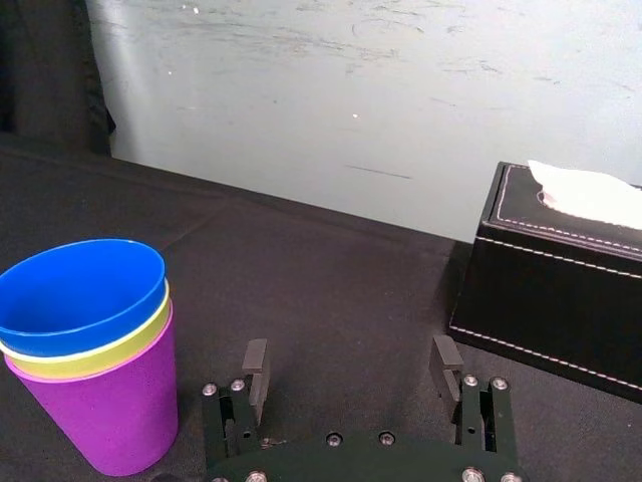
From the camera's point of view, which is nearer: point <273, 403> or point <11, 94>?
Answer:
point <273, 403>
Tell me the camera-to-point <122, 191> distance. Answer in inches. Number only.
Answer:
18.5
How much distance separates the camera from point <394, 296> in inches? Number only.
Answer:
12.7
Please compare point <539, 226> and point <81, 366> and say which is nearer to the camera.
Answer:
point <81, 366>
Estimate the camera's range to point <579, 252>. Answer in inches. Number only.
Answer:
8.5
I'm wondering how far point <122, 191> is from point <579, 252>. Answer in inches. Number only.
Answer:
18.3
